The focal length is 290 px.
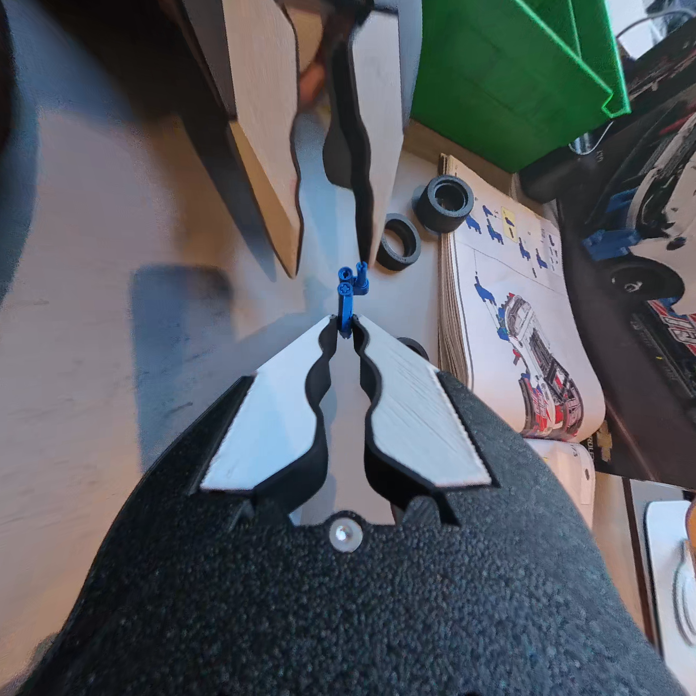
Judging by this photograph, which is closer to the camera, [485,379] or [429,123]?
[485,379]

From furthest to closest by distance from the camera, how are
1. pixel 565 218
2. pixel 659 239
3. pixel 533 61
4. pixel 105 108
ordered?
pixel 565 218
pixel 659 239
pixel 533 61
pixel 105 108

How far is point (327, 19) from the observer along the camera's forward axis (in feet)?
0.42

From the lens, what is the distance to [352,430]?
0.20 metres

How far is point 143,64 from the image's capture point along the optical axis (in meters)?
0.17

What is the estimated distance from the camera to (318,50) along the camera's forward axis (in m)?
0.14

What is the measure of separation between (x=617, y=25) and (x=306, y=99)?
595 mm

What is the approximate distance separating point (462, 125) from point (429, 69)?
0.224ft

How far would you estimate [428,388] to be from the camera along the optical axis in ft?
0.30

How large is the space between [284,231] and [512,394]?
0.21 m

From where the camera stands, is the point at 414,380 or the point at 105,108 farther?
the point at 105,108

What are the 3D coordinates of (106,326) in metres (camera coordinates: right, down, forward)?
(-0.119, -0.011, 0.144)

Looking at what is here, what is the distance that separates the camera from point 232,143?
0.12 metres

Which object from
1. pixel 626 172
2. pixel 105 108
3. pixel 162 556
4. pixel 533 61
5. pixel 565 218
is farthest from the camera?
pixel 565 218

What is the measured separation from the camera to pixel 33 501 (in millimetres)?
122

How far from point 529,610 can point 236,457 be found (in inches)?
2.39

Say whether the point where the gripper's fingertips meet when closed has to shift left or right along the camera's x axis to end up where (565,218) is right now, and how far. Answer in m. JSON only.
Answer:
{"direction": "right", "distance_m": 0.280}

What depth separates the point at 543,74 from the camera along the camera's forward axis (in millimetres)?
232

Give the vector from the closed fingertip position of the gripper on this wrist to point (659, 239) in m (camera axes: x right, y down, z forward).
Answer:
(0.312, -0.094, 0.140)

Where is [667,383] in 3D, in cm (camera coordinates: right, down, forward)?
(29.6, 3.3, 27.1)

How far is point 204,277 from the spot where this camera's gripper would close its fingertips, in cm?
8.8

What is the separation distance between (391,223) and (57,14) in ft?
0.72

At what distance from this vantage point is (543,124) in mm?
276

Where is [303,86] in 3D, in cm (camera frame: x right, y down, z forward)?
(-2.4, -14.0, 15.6)

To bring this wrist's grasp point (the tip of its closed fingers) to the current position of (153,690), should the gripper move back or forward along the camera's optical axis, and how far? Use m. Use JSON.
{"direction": "back", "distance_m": 0.116}

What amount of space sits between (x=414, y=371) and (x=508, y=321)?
0.681ft
